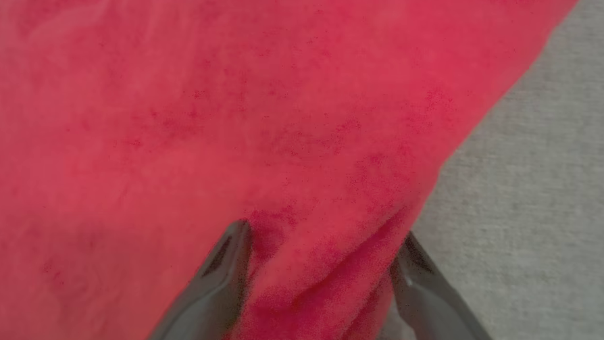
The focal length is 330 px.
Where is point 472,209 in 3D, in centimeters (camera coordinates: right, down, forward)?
(6.8, 1.6, 12.9)

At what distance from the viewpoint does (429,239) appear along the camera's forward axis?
130 mm

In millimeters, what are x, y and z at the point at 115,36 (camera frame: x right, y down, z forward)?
(-79, -57, 144)

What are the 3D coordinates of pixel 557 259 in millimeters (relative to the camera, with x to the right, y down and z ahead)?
(99, 35, 121)

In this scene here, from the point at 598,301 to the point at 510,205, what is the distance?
4.8 centimetres

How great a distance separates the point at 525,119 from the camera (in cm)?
13.3

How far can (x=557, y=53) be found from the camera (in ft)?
0.45

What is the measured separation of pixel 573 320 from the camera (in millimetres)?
117

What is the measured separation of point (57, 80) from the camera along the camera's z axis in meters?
0.15

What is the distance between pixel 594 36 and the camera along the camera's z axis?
0.444 ft

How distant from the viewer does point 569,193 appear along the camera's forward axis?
0.407ft

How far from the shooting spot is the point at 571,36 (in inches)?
5.40

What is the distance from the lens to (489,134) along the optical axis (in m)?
0.13

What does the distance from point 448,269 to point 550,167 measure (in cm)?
5.9

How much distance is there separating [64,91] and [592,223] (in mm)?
224
